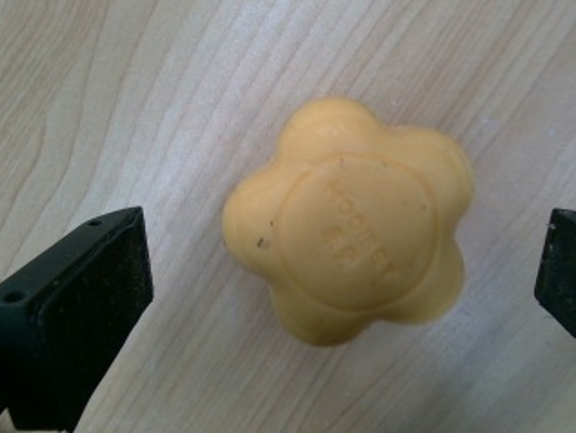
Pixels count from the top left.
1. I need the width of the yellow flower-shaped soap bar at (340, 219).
The yellow flower-shaped soap bar at (340, 219): about 6.0 cm.
